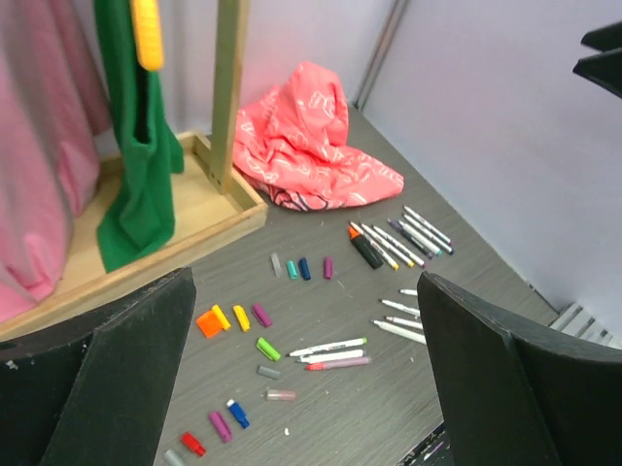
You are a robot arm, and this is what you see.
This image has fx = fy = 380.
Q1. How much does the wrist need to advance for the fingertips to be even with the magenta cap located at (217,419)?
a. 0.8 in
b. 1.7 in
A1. b. 1.7 in

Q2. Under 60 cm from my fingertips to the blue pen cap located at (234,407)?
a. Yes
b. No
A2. a. Yes

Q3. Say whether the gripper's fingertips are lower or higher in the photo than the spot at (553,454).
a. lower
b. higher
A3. b. higher

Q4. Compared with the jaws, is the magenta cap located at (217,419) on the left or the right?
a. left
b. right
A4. a. left

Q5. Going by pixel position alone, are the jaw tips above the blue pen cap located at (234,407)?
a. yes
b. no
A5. a. yes

